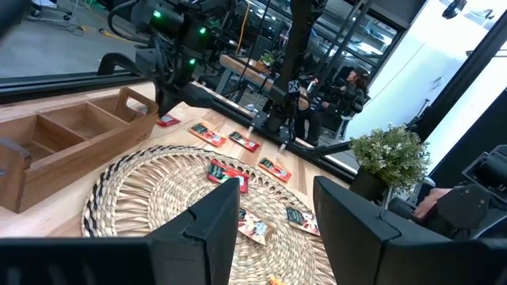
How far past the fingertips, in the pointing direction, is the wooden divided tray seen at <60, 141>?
About 20.2 centimetres along the axis.

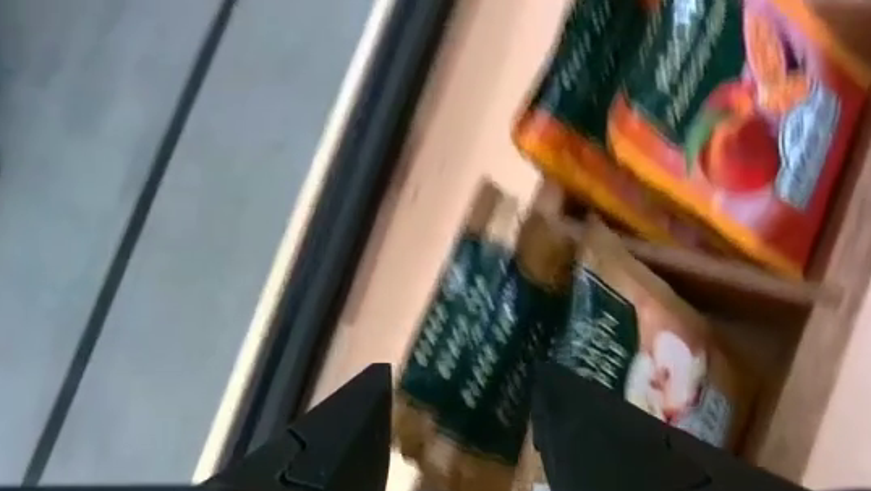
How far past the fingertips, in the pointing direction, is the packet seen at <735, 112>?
About 3.9 centimetres along the axis.

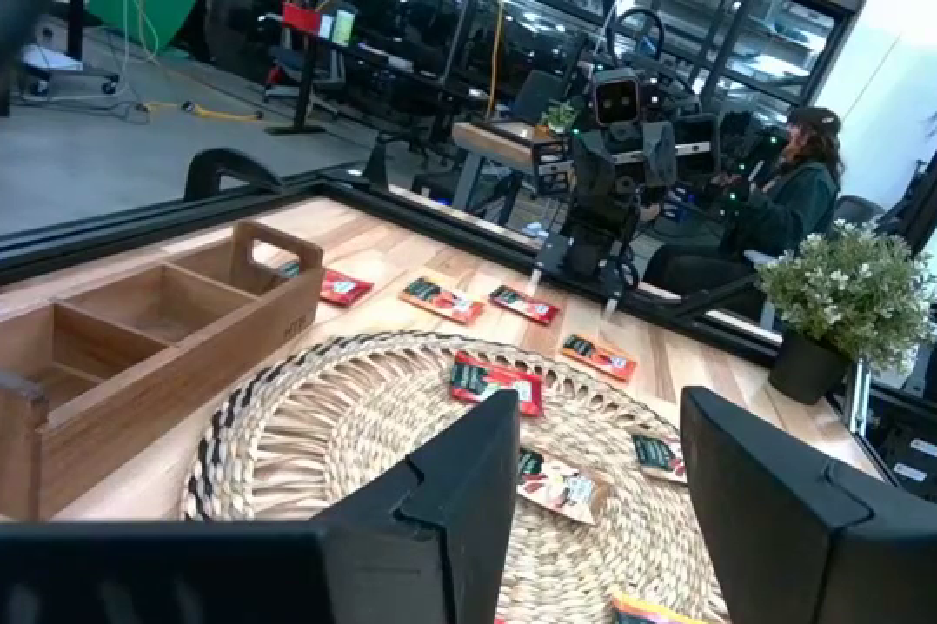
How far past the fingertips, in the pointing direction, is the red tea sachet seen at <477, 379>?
About 31.0 centimetres along the axis.

